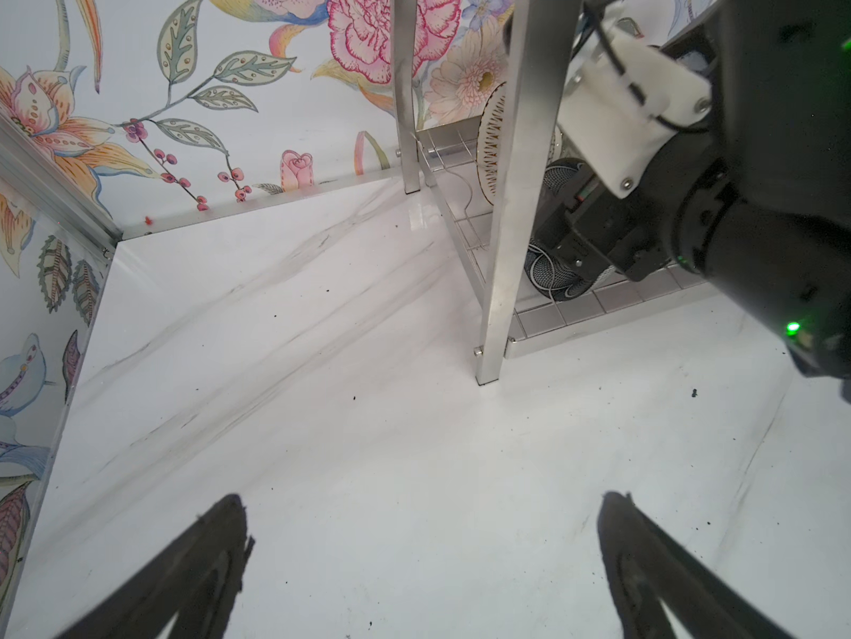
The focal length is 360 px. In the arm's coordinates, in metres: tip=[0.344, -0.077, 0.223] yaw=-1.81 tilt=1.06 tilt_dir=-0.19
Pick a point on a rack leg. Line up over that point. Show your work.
Rack leg: pixel (532, 43)
Where the gripper would land: (442, 550)
Error right in the image: about 0.041 m
Error up in the image: about 0.124 m
Image right, in the arm's axes = (cos(yaw), sin(yaw)) = (cos(-1.81), sin(-1.81)) = (-0.237, -0.972)
Image up, in the arm's axes = (-sin(yaw), cos(yaw)) = (0.972, -0.237)
Move = error right * image right + error up * image up = 0.041 * (-0.237, -0.972) + 0.124 * (0.972, -0.237) = (0.111, -0.069) m
New position = tip + move = (0.344, -0.077) + (0.111, -0.069) = (0.455, -0.146) m
Length of the move = sqrt(0.111^2 + (-0.069)^2) = 0.131 m
Lined up before the move (within 0.02 m)? 0.131 >= 0.02, so no
